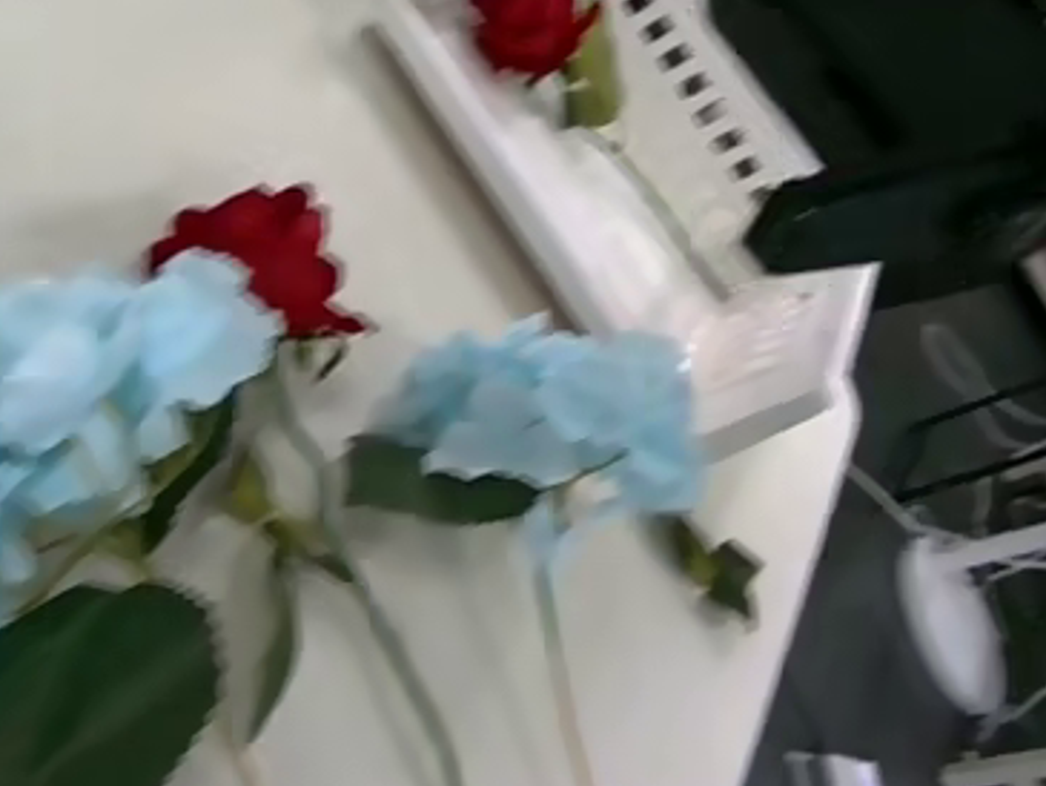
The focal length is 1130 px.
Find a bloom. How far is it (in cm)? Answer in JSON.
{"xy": [534, 403], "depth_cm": 48.0}
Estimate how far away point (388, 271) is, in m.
0.600
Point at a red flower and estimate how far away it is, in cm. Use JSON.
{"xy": [282, 242], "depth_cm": 45.5}
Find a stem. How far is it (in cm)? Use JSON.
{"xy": [376, 618], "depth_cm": 48.3}
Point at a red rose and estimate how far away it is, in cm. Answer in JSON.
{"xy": [534, 18], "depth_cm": 72.7}
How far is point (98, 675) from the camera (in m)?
0.309
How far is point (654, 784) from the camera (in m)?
0.574
